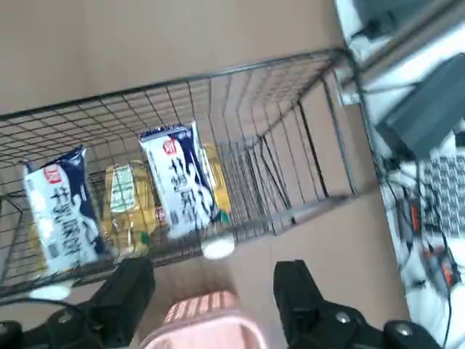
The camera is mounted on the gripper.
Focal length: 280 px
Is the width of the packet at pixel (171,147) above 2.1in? no
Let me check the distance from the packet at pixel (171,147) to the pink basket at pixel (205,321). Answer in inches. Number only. 12.0
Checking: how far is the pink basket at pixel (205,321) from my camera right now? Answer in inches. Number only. 16.3
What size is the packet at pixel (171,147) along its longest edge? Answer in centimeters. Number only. 8.6
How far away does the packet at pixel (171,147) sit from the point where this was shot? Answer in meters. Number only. 0.224
